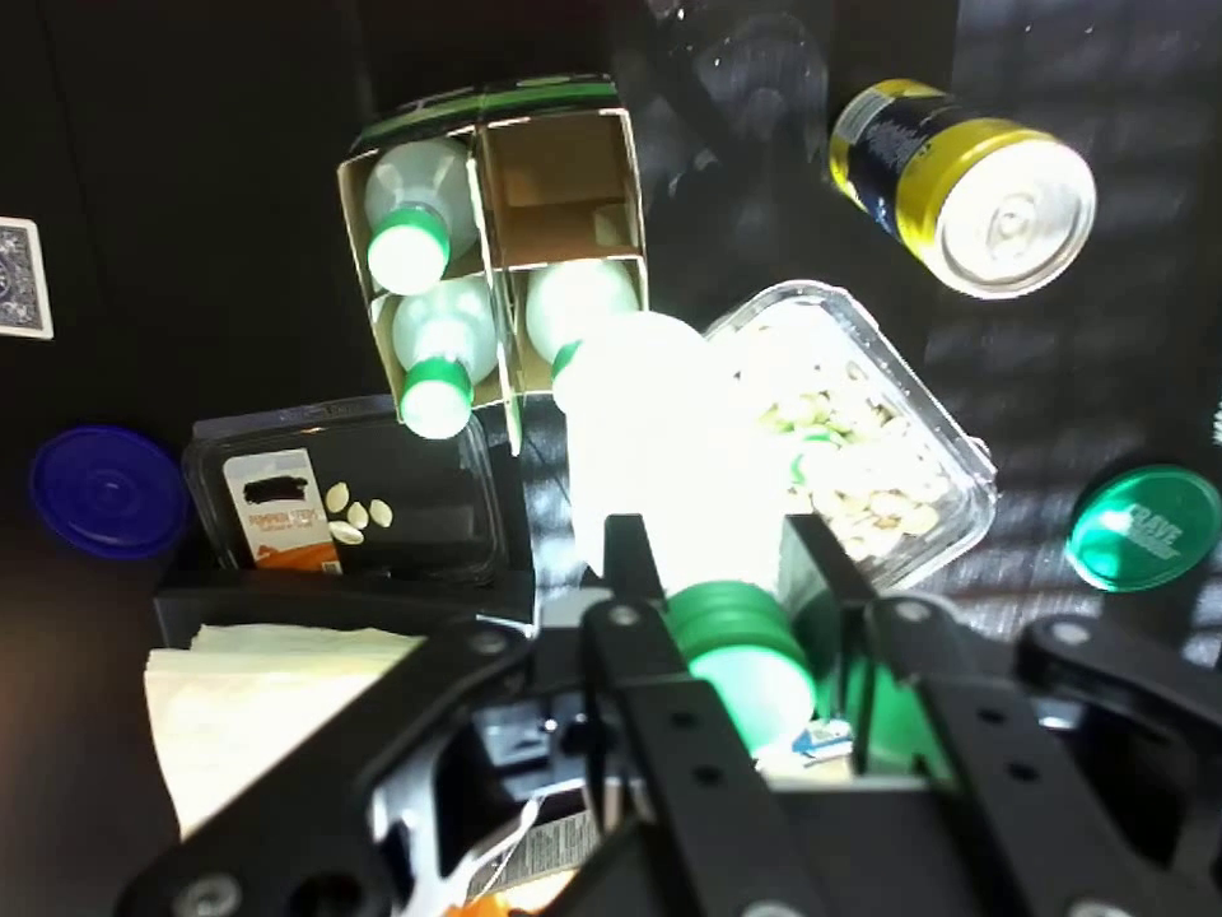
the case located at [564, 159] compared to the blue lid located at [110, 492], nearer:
the case
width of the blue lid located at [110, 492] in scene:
0.09 m
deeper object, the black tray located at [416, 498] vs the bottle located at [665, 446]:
the black tray
